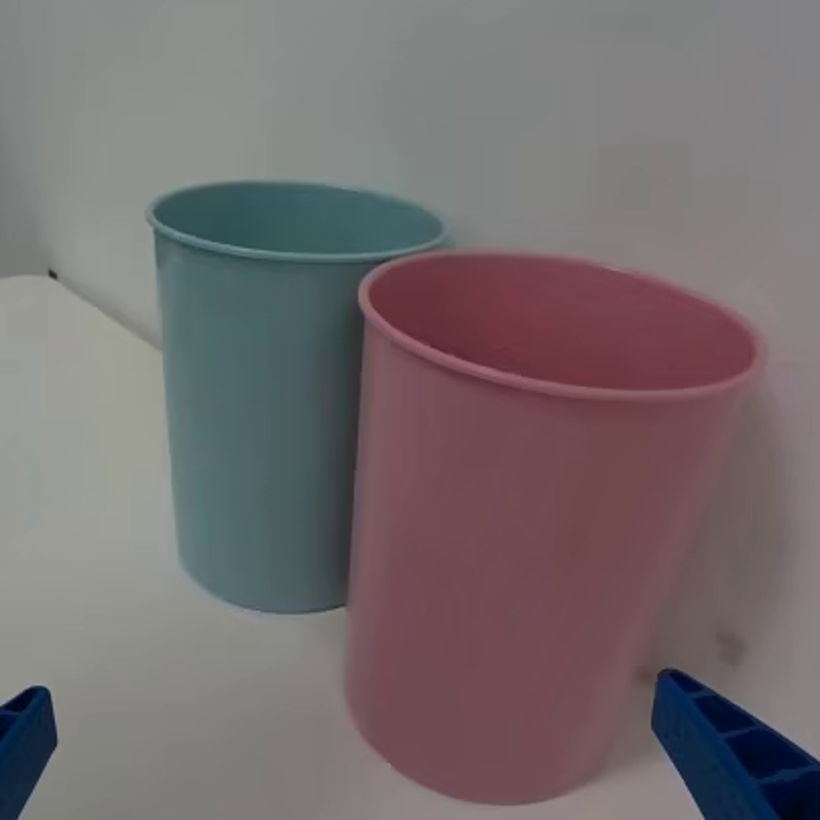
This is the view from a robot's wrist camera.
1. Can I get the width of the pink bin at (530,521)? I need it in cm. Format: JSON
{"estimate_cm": 15}
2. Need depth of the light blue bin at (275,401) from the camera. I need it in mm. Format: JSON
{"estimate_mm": 410}
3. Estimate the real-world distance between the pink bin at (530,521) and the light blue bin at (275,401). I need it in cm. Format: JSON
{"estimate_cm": 16}
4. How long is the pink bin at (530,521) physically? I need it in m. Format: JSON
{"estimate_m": 0.26}
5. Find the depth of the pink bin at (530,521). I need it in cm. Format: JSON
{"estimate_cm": 30}
